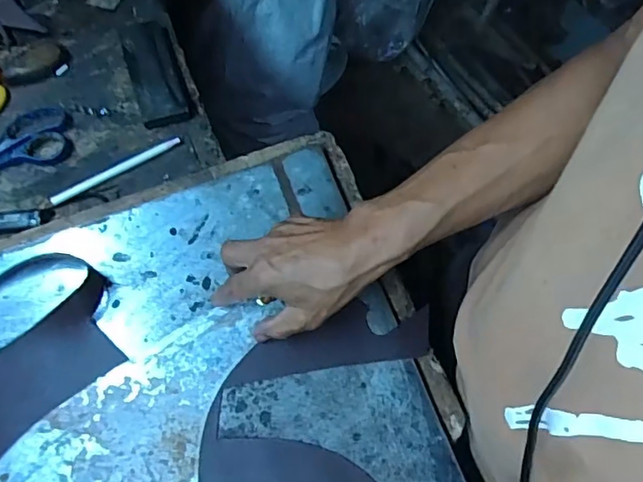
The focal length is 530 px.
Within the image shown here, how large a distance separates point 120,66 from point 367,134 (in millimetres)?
1123

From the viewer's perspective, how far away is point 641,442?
0.835 feet

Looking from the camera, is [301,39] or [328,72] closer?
[301,39]

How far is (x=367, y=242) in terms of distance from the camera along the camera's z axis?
0.391 m

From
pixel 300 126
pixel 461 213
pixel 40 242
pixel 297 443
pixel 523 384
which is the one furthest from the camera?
pixel 300 126

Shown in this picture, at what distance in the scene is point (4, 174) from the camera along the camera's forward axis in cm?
55.9

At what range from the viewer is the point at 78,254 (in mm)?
497

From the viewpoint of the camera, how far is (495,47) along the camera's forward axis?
1595 mm

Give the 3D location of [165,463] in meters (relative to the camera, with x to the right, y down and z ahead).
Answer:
(-0.124, 0.178, 0.424)

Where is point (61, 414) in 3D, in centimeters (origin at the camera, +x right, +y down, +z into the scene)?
(-21.4, 14.3, 43.8)

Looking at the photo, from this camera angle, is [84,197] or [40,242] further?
[84,197]

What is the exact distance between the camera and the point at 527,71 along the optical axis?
1579 mm

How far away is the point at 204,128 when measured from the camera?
1.953 feet

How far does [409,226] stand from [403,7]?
1.362 metres

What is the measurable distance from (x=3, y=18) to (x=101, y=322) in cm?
44.2

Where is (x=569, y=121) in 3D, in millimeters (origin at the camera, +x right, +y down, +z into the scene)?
(167, -81, 359)

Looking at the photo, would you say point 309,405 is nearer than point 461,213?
No

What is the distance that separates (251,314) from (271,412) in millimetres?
84

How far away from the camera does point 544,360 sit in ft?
1.005

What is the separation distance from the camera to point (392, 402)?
1.454 ft

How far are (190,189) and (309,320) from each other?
0.195m

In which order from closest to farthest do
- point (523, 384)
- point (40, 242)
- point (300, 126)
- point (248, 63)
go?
point (523, 384) → point (40, 242) → point (248, 63) → point (300, 126)

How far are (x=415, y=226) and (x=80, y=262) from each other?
31.2cm
